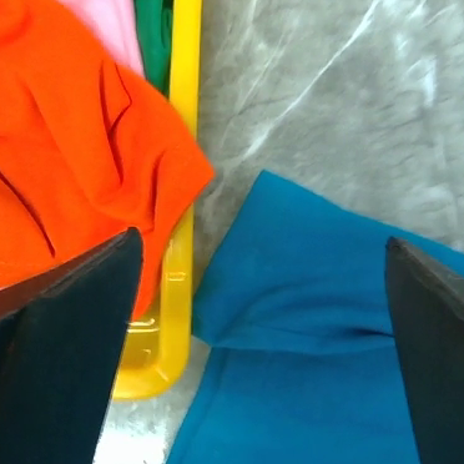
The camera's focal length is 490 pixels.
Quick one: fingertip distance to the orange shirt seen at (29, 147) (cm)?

Roughly 11.8 cm.

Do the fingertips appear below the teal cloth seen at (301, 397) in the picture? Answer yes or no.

No.

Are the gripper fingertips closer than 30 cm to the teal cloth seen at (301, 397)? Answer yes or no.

Yes.

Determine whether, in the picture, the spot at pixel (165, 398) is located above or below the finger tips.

Below.

